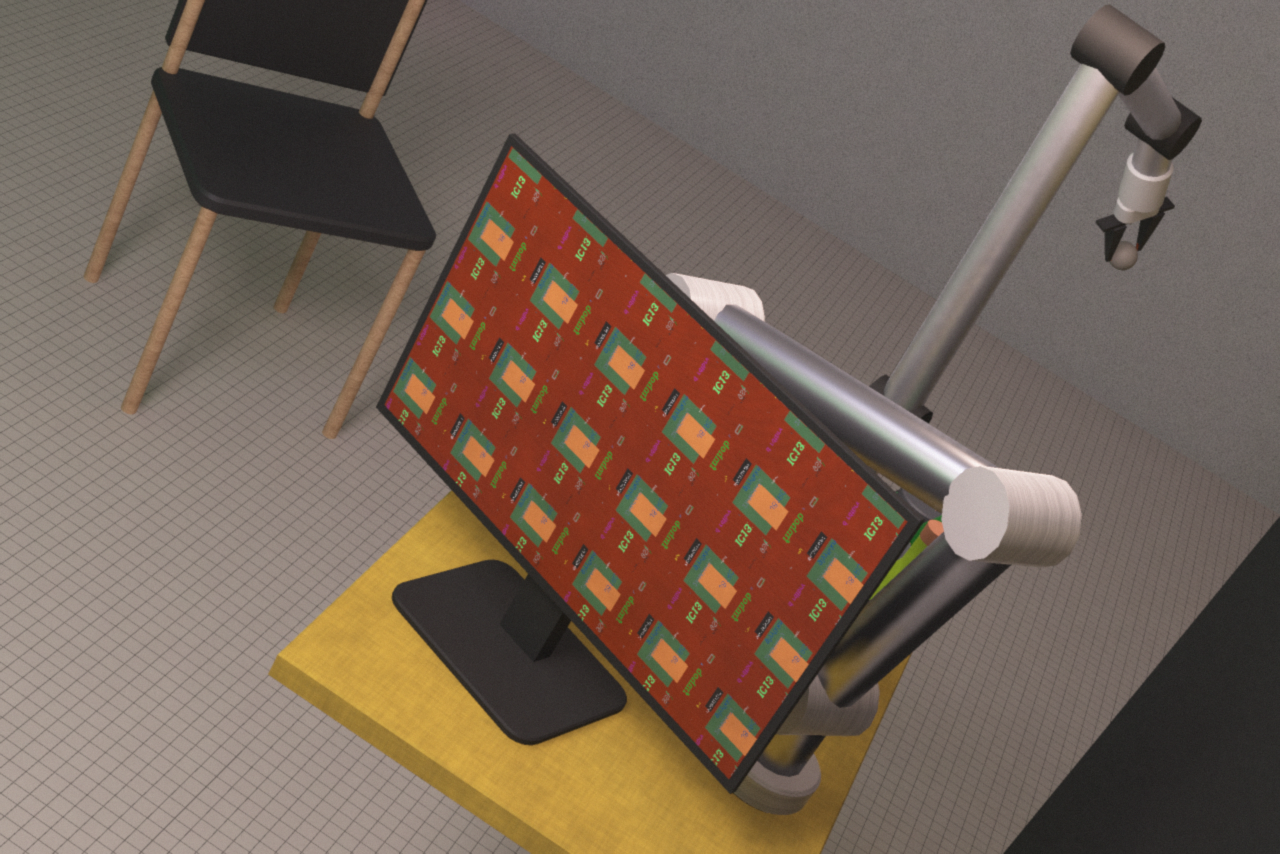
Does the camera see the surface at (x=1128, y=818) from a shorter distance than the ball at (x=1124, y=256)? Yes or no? Yes
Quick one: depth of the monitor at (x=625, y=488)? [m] 1.79m
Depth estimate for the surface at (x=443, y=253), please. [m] 4.29m
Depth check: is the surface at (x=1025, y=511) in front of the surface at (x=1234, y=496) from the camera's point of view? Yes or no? Yes
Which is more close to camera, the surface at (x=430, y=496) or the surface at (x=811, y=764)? The surface at (x=811, y=764)
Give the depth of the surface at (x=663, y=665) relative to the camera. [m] 1.79m
